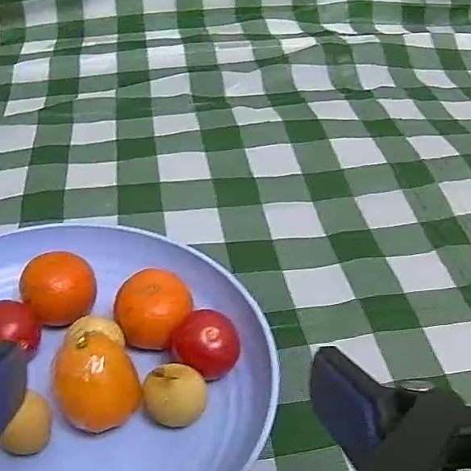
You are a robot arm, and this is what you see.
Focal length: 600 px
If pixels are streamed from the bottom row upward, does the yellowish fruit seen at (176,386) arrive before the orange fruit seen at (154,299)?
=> yes
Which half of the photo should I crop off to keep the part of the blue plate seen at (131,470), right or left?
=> right
